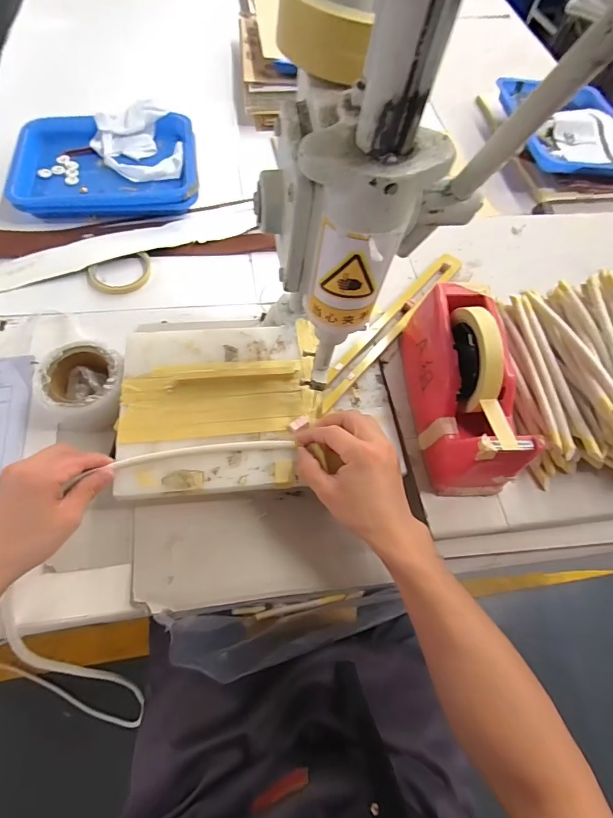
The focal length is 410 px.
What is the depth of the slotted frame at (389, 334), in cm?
51.3
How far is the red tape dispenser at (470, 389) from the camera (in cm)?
41.3
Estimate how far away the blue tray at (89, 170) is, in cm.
68.0
